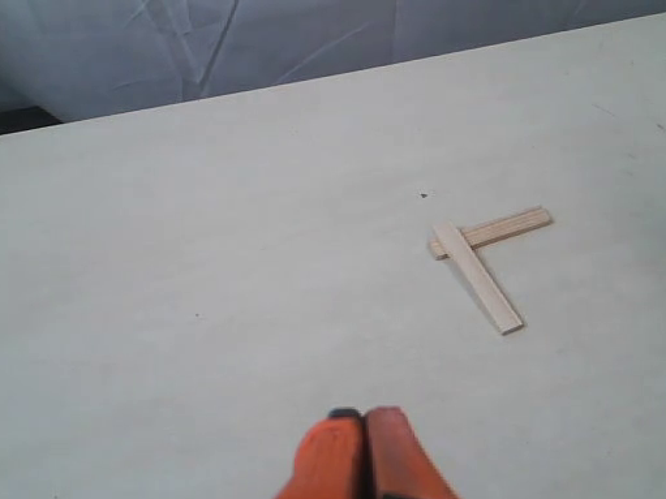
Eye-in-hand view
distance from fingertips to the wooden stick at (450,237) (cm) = 43
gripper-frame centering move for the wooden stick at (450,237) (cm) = right by 7, then down by 8
